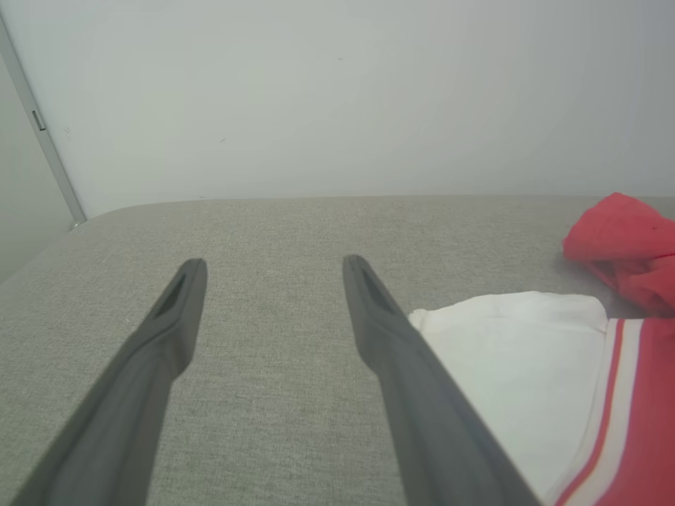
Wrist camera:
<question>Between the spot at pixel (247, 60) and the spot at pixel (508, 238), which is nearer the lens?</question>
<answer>the spot at pixel (508, 238)</answer>
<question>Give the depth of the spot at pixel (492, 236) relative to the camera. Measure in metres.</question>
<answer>0.363m</answer>
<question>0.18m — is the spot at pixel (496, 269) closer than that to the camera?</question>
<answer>no</answer>
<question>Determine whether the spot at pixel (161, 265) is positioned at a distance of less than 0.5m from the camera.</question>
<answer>yes</answer>
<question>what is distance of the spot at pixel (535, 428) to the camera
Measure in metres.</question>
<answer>0.199m</answer>
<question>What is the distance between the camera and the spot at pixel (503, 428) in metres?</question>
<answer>0.198m</answer>
